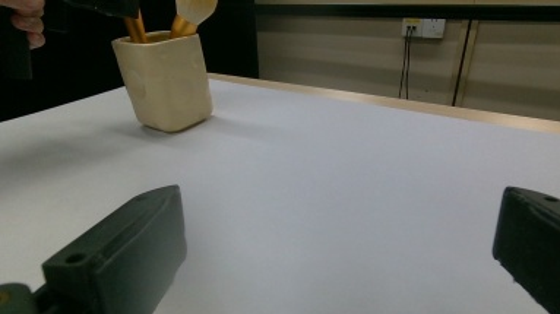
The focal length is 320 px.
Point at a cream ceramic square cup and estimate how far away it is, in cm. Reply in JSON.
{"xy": [163, 67], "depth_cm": 35.9}
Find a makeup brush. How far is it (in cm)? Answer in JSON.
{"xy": [186, 24], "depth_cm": 37.5}
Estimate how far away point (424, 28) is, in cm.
132.7
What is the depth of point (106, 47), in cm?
85.8
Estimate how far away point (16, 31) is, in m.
0.31
